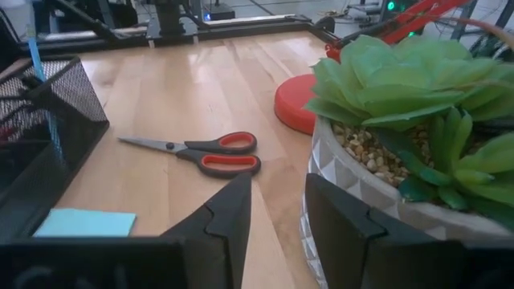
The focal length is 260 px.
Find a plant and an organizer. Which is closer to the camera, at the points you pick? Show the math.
Plant: at (468, 181), depth ≈ 10.1 cm
Organizer: at (54, 123), depth ≈ 27.7 cm
Comparison: 10.1 < 27.7
Closer to the camera: plant
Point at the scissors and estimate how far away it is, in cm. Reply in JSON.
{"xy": [211, 152], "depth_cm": 31.5}
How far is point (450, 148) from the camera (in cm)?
10.9
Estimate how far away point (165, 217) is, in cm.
24.3
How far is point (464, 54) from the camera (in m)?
0.133
